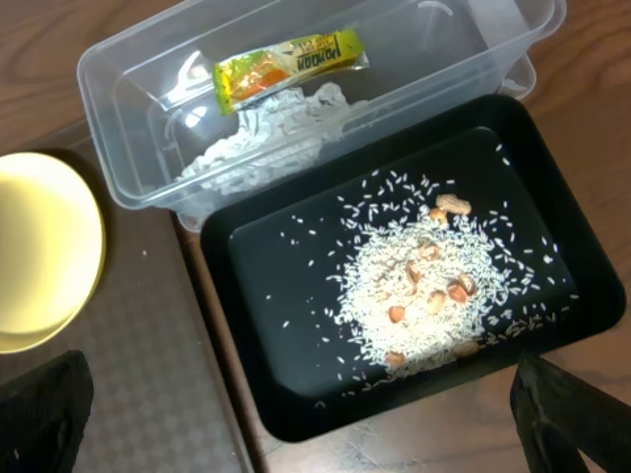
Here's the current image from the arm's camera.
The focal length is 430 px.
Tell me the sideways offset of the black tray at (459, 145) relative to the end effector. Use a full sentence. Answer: Relative to the jaws, the side-to-side position of the black tray at (459, 145) is 13.6 centimeters right.
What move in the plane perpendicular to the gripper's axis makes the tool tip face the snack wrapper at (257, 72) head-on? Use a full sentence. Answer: The horizontal and vertical correction to target the snack wrapper at (257, 72) is 3.6 centimeters left and 4.6 centimeters up.
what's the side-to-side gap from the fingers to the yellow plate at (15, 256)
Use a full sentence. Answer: The lateral move that lines the hand up with the yellow plate at (15, 256) is 27.5 centimeters left.
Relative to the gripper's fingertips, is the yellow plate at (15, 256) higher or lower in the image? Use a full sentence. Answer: In the image, the yellow plate at (15, 256) appears higher than the gripper's fingertips.
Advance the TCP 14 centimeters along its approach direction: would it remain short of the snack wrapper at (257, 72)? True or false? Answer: True
